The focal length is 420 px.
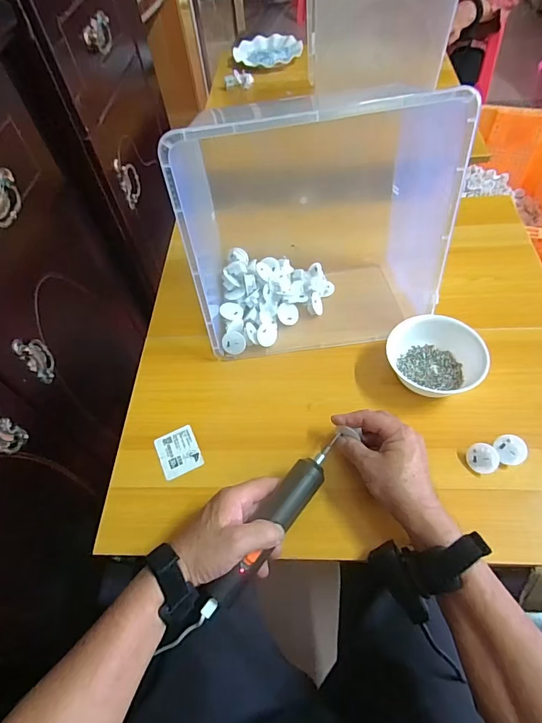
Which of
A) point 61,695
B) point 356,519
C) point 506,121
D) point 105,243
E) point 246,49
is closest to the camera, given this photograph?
point 61,695

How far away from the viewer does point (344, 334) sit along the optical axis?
59.9 centimetres

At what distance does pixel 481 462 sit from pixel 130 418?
43.1cm

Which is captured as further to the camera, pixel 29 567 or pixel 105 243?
pixel 105 243

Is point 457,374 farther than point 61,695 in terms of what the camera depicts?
Yes

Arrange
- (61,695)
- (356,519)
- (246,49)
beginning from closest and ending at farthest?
(61,695) < (356,519) < (246,49)

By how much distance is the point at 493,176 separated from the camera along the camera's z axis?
49.11 inches

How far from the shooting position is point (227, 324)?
0.584 metres

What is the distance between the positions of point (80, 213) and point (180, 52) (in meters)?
1.098

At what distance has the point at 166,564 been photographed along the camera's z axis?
0.375m

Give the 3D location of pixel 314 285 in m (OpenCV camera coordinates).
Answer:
(0.064, -0.111, 0.618)

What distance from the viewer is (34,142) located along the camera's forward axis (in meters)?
0.539

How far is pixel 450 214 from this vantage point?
46.0cm

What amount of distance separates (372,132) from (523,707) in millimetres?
586

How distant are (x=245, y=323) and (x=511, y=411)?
14.32 inches

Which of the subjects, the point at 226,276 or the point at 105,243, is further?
the point at 105,243

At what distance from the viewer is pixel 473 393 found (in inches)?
21.40

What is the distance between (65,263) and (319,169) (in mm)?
393

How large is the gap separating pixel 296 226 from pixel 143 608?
0.499 metres

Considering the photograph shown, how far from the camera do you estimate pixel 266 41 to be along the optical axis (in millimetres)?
1076

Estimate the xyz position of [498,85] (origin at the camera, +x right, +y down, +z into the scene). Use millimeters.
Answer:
(921, -1116, 1702)

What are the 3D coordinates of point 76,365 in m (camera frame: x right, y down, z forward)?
(-0.308, 0.006, 0.667)

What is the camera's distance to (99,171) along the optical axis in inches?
25.97
